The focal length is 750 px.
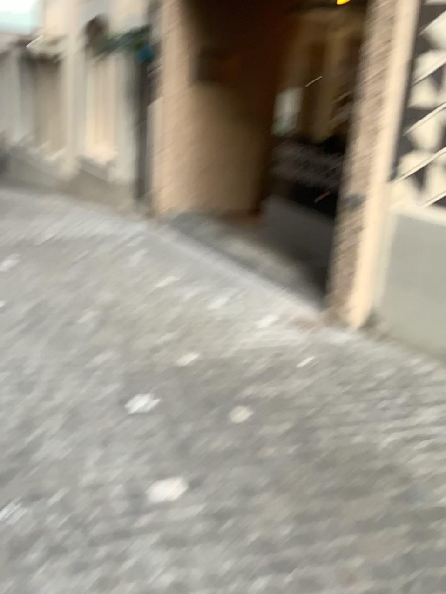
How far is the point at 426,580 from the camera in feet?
7.15

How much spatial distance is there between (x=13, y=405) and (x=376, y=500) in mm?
1635

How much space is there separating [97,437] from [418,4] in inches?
114

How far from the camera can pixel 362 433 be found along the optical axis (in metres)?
3.21

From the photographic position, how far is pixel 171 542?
232 cm

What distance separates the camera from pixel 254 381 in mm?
3775

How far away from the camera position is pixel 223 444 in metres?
3.02

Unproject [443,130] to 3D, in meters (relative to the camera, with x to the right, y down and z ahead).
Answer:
(1.18, -0.89, 4.03)

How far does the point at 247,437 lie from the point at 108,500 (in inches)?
30.0

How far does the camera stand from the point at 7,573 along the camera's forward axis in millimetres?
2124

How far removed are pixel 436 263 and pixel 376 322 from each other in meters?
0.63

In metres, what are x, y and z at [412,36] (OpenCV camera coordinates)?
(1.05, -1.44, 4.19)

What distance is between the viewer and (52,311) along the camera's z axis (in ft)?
15.6

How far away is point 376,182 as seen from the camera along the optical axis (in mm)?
4435

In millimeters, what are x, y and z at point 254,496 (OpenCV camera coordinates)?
(113, 711, 2621)

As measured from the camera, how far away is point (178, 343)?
4.28 meters
